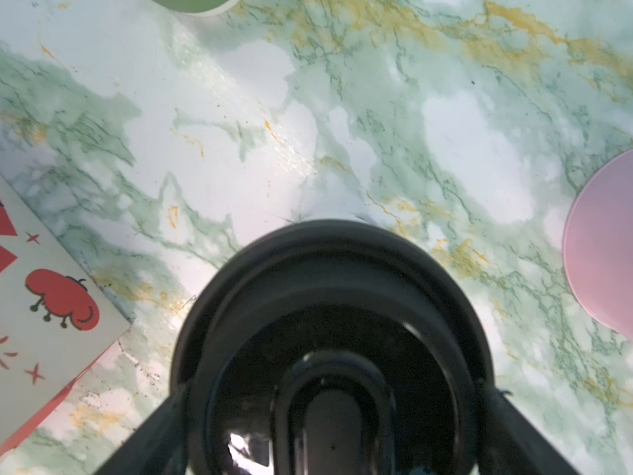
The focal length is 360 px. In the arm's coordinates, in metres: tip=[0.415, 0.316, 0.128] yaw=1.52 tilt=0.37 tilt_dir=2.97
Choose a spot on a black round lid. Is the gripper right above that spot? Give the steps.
Black round lid: pixel (334, 363)
Spot straight below the gripper: (326, 406)
Error right in the picture ~ 0.001 m
Error up in the picture ~ 0.019 m
Picture right, in the arm's axes = (cos(yaw), sin(yaw)) = (cos(1.52), sin(1.52)) = (0.051, 0.999)
Picture up, in the arm's axes = (-sin(yaw), cos(yaw)) = (-0.999, 0.051)
Move = error right * picture right + error up * picture up = 0.001 * (0.051, 0.999) + 0.019 * (-0.999, 0.051) = (-0.019, 0.002) m
Target = tip + move = (0.415, 0.316) + (-0.019, 0.002) = (0.396, 0.318) m
Distance to move = sqrt((-0.019)**2 + 0.002**2) = 0.019 m
Lined up (within 0.02 m)? 0.019 < 0.02, so yes
